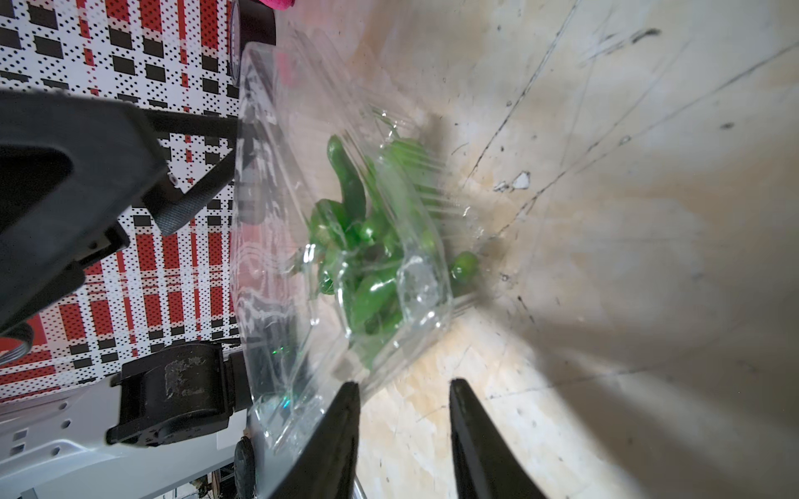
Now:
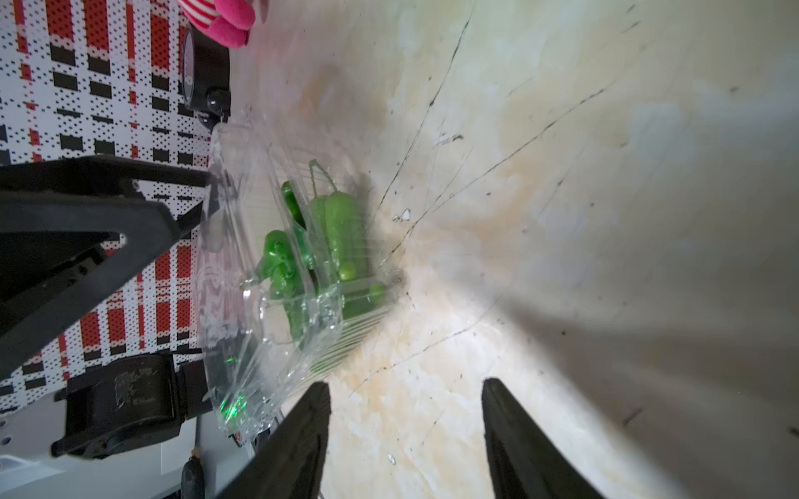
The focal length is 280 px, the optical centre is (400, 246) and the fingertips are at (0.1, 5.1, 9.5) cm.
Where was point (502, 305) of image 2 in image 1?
[749, 336]
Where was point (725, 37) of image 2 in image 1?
out of view
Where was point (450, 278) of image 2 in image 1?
[613, 281]
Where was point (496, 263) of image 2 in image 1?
[735, 255]
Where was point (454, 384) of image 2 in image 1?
[612, 451]
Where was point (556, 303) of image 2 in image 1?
out of view
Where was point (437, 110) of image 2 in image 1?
[593, 2]
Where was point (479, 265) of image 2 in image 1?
[690, 259]
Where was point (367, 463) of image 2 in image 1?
out of view
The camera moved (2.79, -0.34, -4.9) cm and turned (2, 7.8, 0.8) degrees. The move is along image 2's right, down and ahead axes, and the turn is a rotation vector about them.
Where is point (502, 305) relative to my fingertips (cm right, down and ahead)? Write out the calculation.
Match in image 1: (749, 336)
Lens distortion: small
Without the rotation = (749, 336) rotated by (-2, -7.8, -0.8) degrees = (669, 329)
Shift in x = 669 - 502 = 167 px
Pixels from centre = 669 - 400 = 269 px
Depth = (focal length · move right - pixels from centre · move ahead) / shift = (280 · 2.79 - 269 · (-4.9)) / 167 = (781.2 - (-1318.1)) / 167 = 2099.3 / 167 = 12.6 cm
Right of the camera ≈ 4.6 cm
Down from the camera ≈ 2.5 cm
Offset = (right, down, depth) - fingertips = (4.6, 2.5, 12.6) - (0.1, 5.1, 9.5) = (4.5, -2.6, 3.1) cm
Between the fingers? no
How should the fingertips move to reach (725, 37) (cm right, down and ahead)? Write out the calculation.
Match in image 1: out of view, so can't triangulate
Depth ≈ 7.6 cm
Right of the camera ≈ 8.9 cm
Down from the camera ≈ -5.3 cm
Offset = (right, down, depth) - fingertips = (8.9, -5.3, 7.6) - (0.1, 5.1, 9.5) = (8.8, -10.4, -1.9) cm
Between the fingers? no
